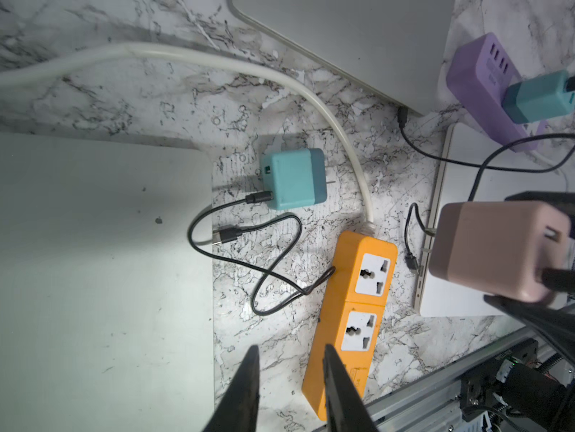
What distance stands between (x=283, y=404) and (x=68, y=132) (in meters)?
0.257

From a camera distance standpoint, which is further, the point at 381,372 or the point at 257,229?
the point at 381,372

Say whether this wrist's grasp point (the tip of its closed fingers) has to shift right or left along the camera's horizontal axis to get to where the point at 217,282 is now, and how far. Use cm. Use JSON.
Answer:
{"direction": "left", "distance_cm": 5.4}

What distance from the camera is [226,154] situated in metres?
0.181

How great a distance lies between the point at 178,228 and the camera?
0.524 ft

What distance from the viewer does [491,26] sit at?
0.954 ft

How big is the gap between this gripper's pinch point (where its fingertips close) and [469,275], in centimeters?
8.7

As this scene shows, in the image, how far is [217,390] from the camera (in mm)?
69

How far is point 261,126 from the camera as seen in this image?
18.9cm

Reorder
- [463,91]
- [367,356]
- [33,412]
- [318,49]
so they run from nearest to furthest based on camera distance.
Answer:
1. [33,412]
2. [318,49]
3. [367,356]
4. [463,91]

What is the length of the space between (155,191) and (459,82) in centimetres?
31.4

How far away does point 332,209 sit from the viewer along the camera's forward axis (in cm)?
22.4

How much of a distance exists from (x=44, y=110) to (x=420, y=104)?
11.52 inches

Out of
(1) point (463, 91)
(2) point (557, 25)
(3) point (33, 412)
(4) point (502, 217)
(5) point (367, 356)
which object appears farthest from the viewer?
(2) point (557, 25)

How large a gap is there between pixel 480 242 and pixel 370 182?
5.49 inches

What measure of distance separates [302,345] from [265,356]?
0.118 feet

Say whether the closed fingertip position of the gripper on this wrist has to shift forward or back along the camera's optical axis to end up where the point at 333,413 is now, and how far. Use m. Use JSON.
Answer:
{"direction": "back", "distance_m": 0.027}

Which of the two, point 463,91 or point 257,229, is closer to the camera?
point 257,229

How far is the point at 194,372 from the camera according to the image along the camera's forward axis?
0.174 metres

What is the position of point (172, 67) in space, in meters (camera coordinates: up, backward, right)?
(0.092, -0.160, -0.076)

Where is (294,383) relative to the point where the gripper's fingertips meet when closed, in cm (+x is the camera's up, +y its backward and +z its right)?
(-9.5, -13.0, 0.7)

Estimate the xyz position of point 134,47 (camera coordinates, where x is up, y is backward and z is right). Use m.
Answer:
(0.095, -0.146, -0.092)

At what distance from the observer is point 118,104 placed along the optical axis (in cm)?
15.1

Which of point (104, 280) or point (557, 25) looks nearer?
point (104, 280)

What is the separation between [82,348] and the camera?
144 millimetres

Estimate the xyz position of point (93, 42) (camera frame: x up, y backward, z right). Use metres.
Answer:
(0.095, -0.142, -0.114)

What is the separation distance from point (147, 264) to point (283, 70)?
166mm
